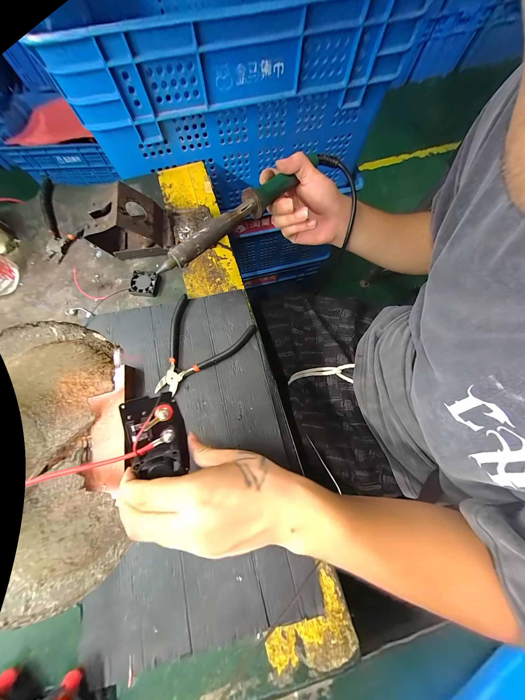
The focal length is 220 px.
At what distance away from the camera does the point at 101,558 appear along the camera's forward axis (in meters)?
0.183

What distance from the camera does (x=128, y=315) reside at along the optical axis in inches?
13.43

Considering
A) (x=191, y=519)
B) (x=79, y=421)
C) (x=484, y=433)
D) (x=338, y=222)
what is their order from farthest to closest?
(x=338, y=222) → (x=79, y=421) → (x=484, y=433) → (x=191, y=519)

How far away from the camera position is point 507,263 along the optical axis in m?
0.170

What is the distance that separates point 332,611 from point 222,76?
728 mm

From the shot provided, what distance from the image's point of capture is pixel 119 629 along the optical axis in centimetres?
23.4

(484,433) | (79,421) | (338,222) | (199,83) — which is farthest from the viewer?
(199,83)

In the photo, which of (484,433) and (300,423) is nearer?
(484,433)

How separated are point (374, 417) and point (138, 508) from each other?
328 millimetres

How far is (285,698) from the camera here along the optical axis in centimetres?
22.7

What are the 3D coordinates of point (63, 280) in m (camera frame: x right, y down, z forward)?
(-0.322, -0.112, 0.358)

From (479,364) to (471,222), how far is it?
0.148 metres

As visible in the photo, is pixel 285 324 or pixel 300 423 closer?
pixel 300 423

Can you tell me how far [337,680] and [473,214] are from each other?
49.8 cm

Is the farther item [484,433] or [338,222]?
[338,222]

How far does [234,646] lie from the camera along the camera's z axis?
0.235 metres

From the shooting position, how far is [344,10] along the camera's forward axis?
0.309 m

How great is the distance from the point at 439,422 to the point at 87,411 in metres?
0.404

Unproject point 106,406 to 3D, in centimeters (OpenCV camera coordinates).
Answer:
(-20.0, 7.2, 28.2)

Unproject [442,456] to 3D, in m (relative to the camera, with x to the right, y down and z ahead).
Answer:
(0.206, 0.122, 0.253)

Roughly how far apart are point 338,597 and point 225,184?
2.382 feet

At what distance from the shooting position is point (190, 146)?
1.378 feet

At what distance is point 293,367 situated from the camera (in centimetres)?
47.6
